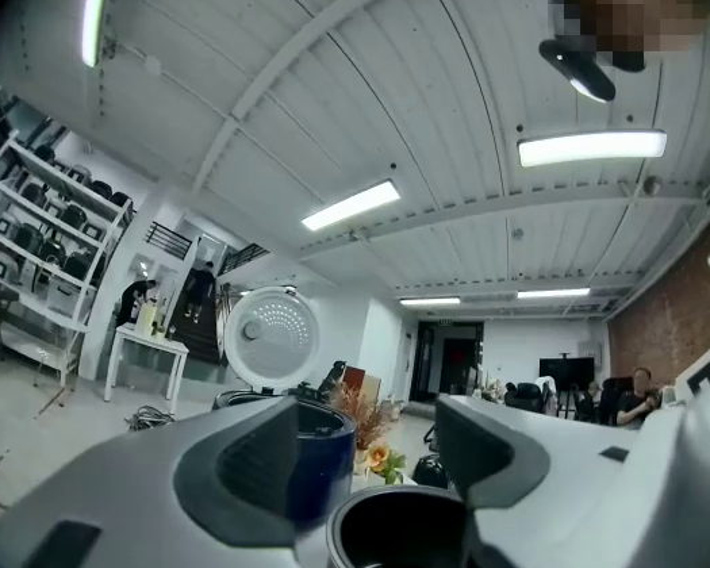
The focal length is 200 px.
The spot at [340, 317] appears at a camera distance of 4.17 m.
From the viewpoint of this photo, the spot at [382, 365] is 4.05 m away.
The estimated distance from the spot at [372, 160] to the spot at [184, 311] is 5.52 m.
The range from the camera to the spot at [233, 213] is 2.91 m.
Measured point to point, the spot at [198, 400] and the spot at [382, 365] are 3.32 m apart.
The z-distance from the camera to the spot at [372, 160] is 1.85 m.
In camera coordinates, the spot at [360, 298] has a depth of 4.10 m.
